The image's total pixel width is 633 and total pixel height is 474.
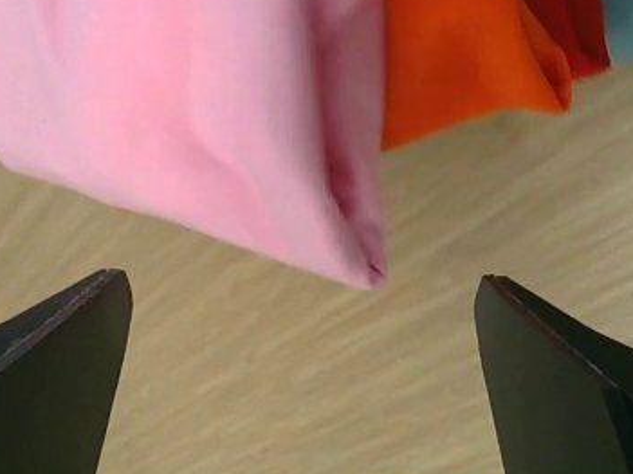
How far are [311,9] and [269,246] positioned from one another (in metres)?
0.078

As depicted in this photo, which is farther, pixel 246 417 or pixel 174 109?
pixel 246 417

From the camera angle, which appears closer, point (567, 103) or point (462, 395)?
point (567, 103)

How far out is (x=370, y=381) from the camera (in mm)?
355

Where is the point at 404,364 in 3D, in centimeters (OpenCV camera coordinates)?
(4.2, 6.1, 34.0)

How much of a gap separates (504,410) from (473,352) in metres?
0.189

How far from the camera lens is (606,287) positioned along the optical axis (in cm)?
27.4

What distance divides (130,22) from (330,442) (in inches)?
9.79

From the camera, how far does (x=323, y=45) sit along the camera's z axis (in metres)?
0.193

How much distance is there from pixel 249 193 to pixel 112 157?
2.37 inches

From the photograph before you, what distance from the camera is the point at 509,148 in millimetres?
282

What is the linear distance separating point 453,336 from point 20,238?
1.115ft

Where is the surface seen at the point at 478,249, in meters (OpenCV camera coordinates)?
(0.069, 0.005, 0.301)

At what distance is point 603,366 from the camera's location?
0.306 feet

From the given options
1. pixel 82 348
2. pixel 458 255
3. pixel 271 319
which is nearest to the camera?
pixel 82 348

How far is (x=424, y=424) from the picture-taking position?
34.2 cm

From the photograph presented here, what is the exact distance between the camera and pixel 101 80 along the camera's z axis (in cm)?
23.3

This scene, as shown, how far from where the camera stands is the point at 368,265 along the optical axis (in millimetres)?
206

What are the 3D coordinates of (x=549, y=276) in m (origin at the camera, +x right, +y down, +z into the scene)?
(0.094, 0.016, 0.286)

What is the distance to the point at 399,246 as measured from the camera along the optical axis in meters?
0.324

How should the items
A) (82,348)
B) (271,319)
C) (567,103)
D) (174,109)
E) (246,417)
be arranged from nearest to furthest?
(82,348), (567,103), (174,109), (271,319), (246,417)

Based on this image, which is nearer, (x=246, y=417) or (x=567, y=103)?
(x=567, y=103)

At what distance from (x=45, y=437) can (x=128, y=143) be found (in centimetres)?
15.1
